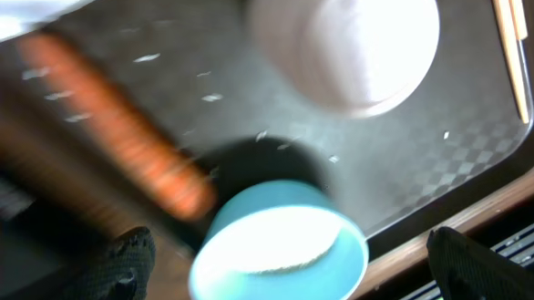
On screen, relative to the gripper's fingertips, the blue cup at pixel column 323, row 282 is lower.
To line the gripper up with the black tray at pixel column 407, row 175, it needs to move 3.6 inches to the right.
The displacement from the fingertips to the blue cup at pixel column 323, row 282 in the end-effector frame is 1.0 inches to the right, 5.5 inches down and 3.7 inches forward.
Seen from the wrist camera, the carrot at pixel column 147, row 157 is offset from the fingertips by 3.3 inches to the left.
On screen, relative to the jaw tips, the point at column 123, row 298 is lower.
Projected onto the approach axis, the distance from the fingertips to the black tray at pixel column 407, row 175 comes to 5.1 inches.
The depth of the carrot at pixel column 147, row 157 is 6.7 inches.
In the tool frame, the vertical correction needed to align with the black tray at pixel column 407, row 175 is 2.4 inches down.
